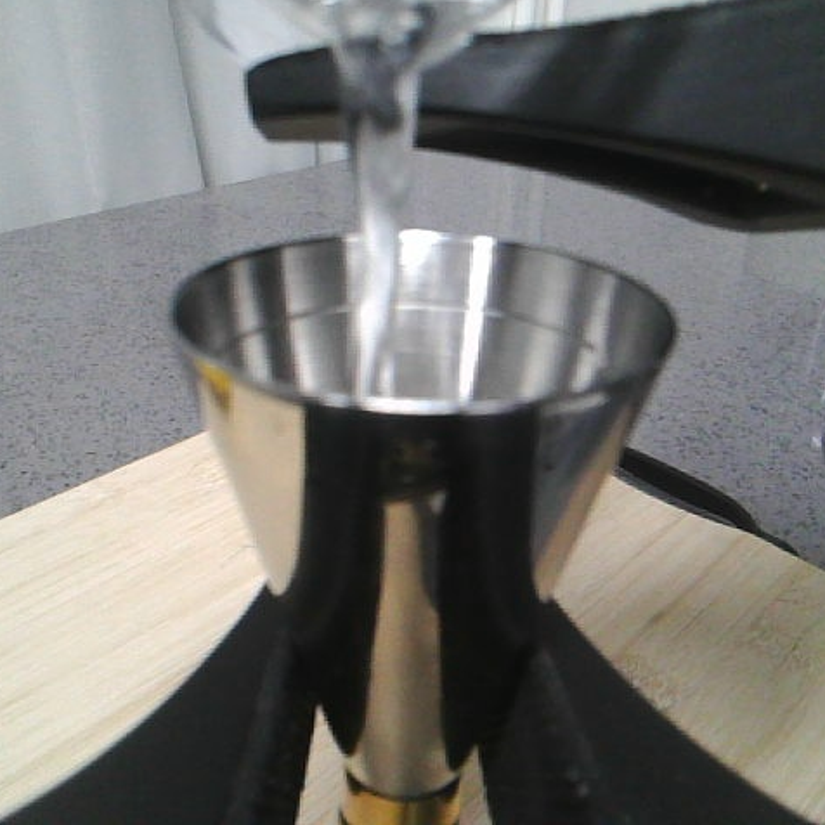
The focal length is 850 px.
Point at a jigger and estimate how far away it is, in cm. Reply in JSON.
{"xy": [416, 508], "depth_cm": 6.6}
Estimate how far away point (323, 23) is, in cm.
8.1
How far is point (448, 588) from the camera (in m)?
0.07
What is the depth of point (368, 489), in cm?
6.6
